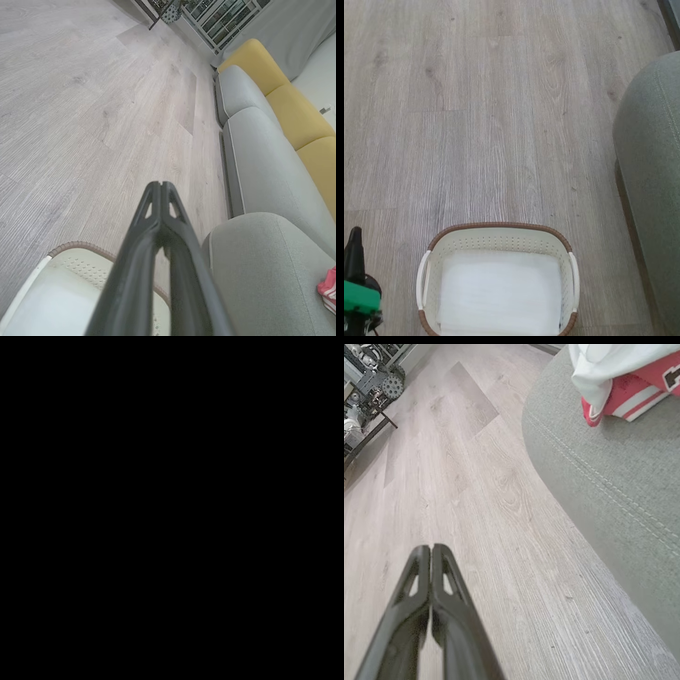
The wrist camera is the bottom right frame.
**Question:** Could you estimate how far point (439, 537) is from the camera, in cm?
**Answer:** 105.9 centimetres

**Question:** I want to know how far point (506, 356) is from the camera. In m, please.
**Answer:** 1.683 metres

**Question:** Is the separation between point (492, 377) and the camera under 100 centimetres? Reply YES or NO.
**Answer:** NO

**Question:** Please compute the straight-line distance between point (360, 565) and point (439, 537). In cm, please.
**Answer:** 50.1 centimetres

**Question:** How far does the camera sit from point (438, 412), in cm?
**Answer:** 188.3 centimetres

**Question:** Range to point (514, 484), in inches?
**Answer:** 38.7 inches

